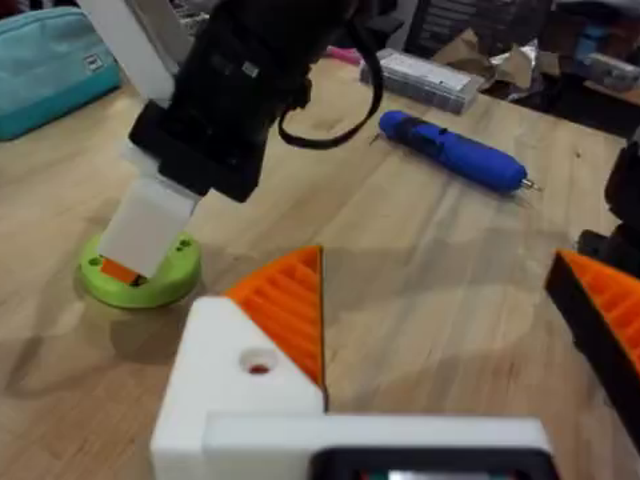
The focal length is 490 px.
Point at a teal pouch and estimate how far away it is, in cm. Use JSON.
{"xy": [20, 71], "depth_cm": 51.9}
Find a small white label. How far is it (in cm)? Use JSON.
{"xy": [404, 64], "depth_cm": 85.9}
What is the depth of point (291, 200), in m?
0.514
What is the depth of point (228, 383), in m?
0.143
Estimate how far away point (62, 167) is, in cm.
49.3
